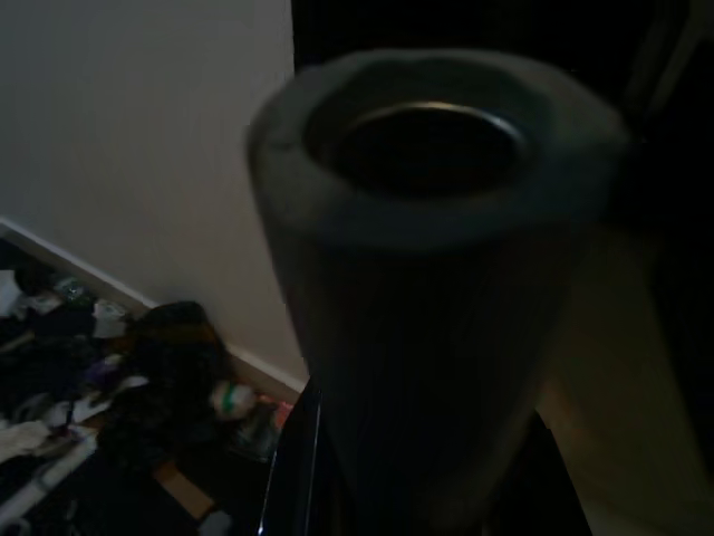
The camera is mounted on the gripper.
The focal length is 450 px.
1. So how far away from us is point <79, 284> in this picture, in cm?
About 124.5 centimetres.
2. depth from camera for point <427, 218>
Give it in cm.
About 6.0 centimetres.
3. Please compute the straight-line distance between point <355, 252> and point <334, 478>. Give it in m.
About 0.037 metres.
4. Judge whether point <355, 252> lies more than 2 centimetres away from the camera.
Yes.
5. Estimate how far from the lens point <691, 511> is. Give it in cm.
About 83.5 centimetres.
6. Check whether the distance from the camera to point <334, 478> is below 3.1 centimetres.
No.
